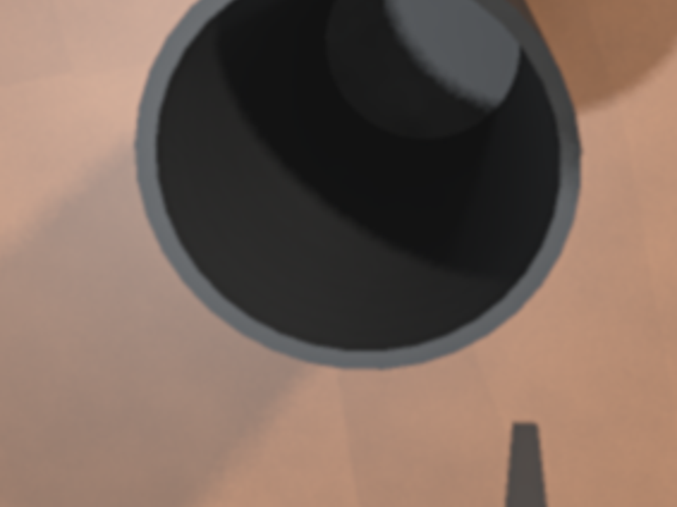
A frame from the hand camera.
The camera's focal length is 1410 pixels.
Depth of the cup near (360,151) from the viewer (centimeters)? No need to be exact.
28
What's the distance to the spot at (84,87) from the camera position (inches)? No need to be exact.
12
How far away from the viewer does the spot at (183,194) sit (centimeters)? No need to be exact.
22
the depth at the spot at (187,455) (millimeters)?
334
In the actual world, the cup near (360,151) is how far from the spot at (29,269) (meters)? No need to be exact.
0.08
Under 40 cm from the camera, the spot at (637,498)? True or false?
true
